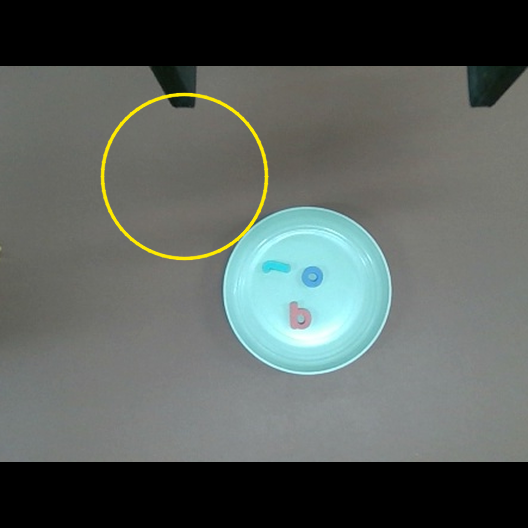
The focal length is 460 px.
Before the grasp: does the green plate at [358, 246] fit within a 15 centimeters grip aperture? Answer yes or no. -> no
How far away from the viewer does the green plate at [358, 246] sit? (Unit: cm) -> 56.2 centimeters
